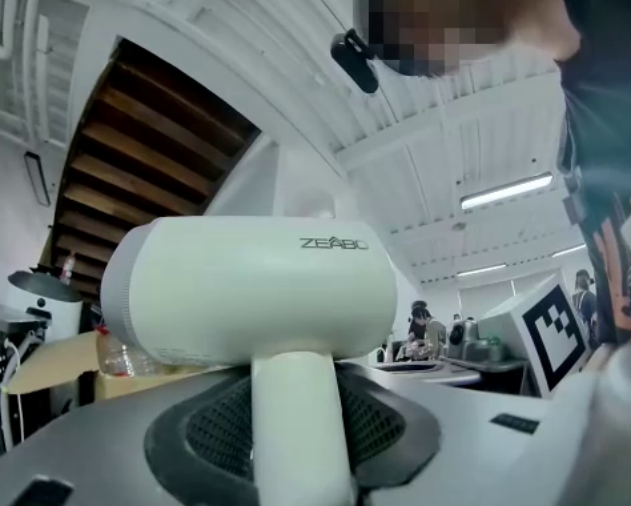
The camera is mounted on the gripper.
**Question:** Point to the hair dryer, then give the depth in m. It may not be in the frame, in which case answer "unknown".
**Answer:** <248, 293>, 0.069m

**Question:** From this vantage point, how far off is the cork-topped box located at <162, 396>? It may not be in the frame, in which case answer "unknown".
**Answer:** unknown

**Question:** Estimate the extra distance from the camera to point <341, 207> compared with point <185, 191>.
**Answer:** 0.486m.

